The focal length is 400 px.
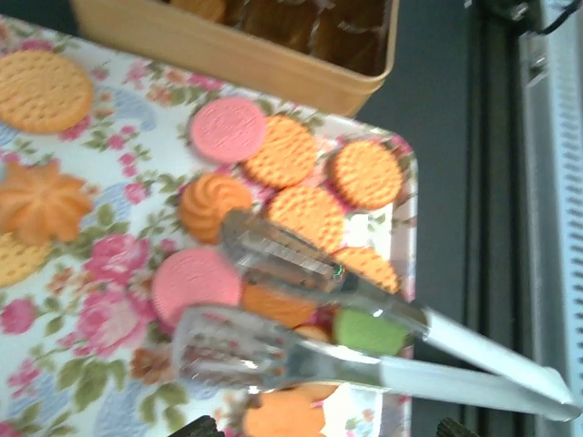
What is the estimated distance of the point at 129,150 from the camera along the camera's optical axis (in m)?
0.23

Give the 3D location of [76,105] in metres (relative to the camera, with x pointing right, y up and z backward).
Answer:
(-0.113, 0.060, -0.220)

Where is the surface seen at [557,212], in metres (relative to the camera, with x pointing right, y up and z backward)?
(0.221, 0.005, -0.309)

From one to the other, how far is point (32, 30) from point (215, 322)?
0.608ft

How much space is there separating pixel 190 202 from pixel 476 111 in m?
0.24

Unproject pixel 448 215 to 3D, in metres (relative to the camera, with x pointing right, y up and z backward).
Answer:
(0.115, 0.002, -0.281)

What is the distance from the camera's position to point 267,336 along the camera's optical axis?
0.19 meters

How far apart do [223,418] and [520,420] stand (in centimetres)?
19.4

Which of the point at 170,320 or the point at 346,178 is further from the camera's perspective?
the point at 346,178

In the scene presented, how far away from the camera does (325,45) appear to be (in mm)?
251

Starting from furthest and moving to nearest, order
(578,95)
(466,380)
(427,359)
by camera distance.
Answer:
1. (578,95)
2. (427,359)
3. (466,380)

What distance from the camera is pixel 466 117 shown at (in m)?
0.32

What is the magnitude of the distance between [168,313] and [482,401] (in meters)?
0.18

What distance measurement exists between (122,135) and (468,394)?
245 mm

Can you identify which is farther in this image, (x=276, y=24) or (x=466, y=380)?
(x=276, y=24)

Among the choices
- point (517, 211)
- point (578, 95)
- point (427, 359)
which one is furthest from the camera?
point (578, 95)

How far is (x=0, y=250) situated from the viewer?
19.3cm

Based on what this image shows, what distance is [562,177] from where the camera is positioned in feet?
1.06

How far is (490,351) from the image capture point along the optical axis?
205 mm

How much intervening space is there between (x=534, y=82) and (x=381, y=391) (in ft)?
1.02

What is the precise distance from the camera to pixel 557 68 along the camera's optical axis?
0.36 metres

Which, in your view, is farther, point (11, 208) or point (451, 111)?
point (451, 111)

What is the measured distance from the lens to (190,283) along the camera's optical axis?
0.697 feet
